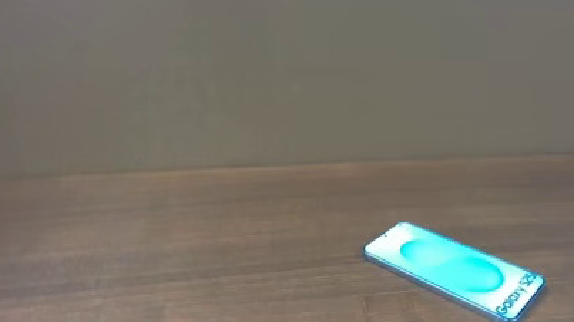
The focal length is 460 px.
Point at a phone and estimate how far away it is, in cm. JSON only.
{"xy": [472, 277], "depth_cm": 39.0}
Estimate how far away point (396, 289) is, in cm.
38.9
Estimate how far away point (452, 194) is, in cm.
53.7
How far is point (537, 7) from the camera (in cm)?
53.9
